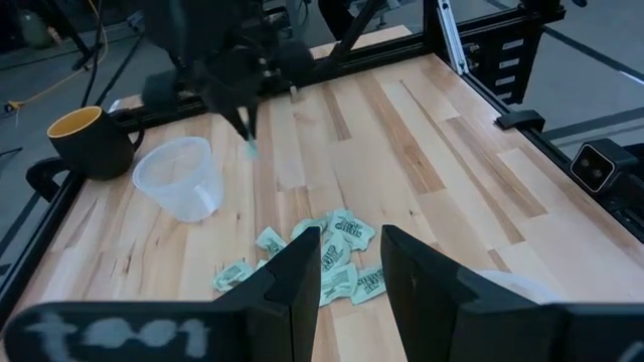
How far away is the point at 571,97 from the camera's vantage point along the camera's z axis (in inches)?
78.10

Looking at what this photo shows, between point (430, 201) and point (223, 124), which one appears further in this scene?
point (223, 124)

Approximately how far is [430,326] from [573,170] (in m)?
0.428

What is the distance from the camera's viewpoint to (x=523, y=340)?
42 millimetres

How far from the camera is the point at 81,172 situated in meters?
0.555

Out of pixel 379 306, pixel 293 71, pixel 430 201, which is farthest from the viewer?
pixel 430 201

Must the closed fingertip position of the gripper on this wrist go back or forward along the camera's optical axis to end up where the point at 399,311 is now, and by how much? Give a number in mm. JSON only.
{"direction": "back", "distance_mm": 22}

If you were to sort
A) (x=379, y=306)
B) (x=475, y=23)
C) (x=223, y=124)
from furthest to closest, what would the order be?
(x=475, y=23) > (x=223, y=124) > (x=379, y=306)

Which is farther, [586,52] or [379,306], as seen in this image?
[586,52]

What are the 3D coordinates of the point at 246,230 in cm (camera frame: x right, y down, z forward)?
(-10.5, 6.2, 43.6)

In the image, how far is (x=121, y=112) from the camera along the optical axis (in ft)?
2.197

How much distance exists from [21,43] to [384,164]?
19.559ft

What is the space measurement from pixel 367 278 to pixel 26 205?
2.616m

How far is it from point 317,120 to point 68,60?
514.4cm

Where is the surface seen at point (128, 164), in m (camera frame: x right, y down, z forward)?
(-0.354, -0.036, 0.584)

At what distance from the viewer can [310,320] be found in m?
0.080

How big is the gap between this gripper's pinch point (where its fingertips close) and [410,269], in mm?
32

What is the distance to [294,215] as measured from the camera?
0.440m

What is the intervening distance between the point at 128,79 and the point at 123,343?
396.4 cm

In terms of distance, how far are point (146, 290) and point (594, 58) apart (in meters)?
2.955

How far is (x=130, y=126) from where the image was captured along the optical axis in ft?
2.209

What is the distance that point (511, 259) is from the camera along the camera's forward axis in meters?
0.338

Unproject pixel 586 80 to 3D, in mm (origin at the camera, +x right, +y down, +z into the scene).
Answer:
(1686, -666, 2074)

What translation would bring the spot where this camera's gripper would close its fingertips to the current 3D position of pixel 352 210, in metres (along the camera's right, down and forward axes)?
(0.027, 0.016, 0.318)

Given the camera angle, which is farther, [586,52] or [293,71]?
[586,52]

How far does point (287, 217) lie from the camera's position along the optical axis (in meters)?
0.439

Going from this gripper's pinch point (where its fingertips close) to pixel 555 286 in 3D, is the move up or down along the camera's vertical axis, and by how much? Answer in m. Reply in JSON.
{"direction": "down", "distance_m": 0.079}
